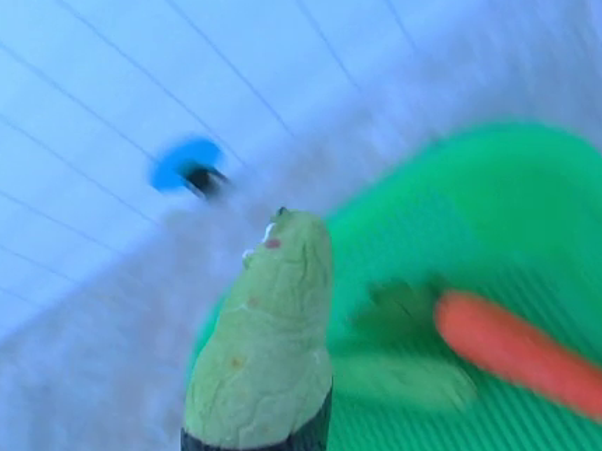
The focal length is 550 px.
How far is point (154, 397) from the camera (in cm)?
52.5
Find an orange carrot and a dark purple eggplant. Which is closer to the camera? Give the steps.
Orange carrot: pixel (539, 364), depth: about 29.8 cm
Dark purple eggplant: pixel (259, 371), depth: about 7.5 cm
Depths: 7.5 < 29.8
Closer: dark purple eggplant
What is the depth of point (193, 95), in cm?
51.5
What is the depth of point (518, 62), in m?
0.406
